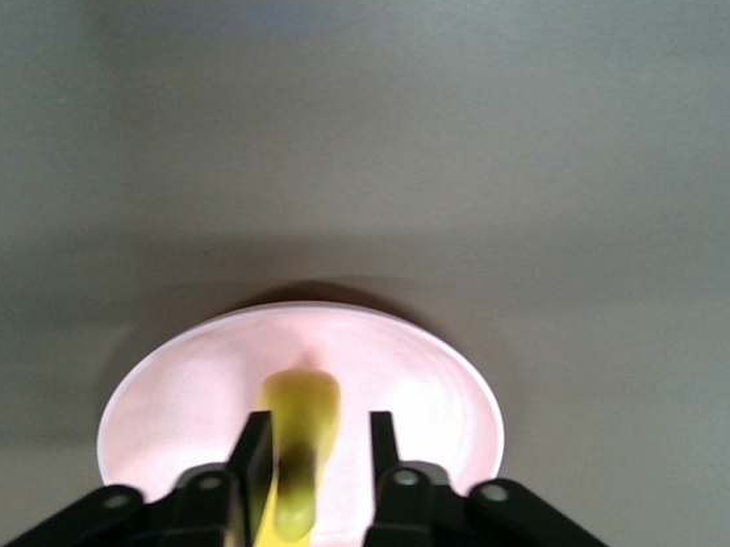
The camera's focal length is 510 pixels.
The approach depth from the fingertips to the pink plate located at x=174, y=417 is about 8.2 cm.
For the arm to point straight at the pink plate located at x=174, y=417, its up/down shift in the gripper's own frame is 2.8 cm down.
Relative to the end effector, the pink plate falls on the left.
